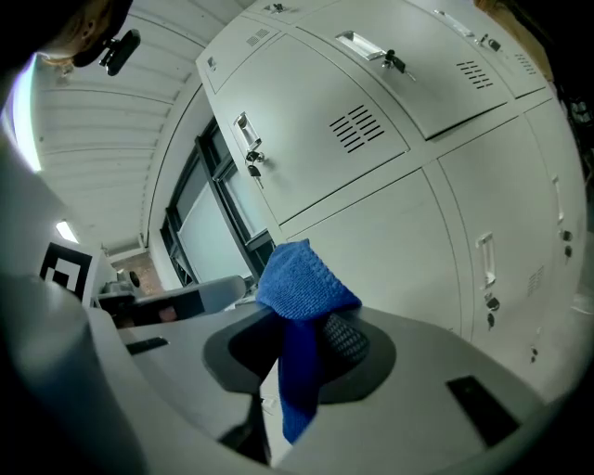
closer to camera: the spot at pixel column 378, row 187 or the blue cloth at column 302, row 298?
[A] the spot at pixel column 378, row 187
[B] the blue cloth at column 302, row 298
B

Camera distance of the spot at pixel column 418, row 192?
[A] 9 cm
[B] 17 cm
B

Who's closer to the camera, the spot at pixel column 193, row 254 or the spot at pixel column 413, row 125?
[A] the spot at pixel column 413, row 125
[B] the spot at pixel column 193, row 254
A

Work out how far the spot at pixel column 217, row 186 is from the camera's viewpoint.
[A] 287 cm
[B] 137 cm
[C] 1265 cm
[D] 602 cm
B

is the camera less than 9 cm away from the spot at pixel column 233, row 296
[A] Yes
[B] No
B

